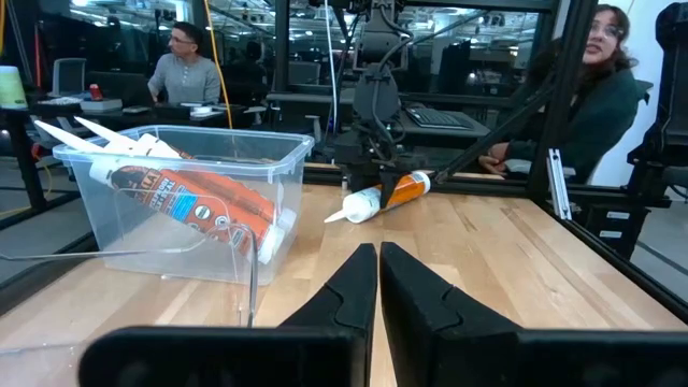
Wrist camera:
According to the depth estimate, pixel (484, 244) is 55.4cm from the camera.
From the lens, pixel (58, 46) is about 239.9cm away.
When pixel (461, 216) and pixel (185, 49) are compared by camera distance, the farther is pixel (185, 49).
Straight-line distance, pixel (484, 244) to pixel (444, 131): 73.5cm.
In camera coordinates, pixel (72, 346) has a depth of 30.7cm.
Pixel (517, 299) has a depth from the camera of 42.0cm.
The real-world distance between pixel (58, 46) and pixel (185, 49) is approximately 90.4cm.
